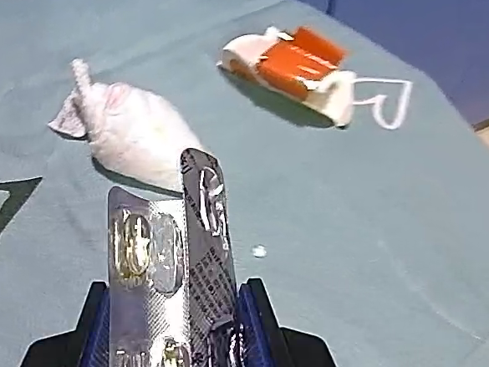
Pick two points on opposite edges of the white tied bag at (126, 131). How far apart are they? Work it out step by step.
Actual size: about 4.4 cm
Edges: (108, 171), (146, 90)
Size in pixels = sqrt((146 - 108)^2 + (171 - 90)^2) = 89 px
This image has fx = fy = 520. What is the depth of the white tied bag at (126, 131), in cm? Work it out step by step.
Depth = focal length * actual size / size in pixels = 520 * 4.4 / 89 = 25.7 cm
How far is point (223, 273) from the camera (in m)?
0.123
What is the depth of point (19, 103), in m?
0.289
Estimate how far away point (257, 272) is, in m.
0.226
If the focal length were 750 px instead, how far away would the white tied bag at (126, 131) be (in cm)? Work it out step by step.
Depth = focal length * actual size / size in pixels = 750 * 4.4 / 89 = 37.1 cm
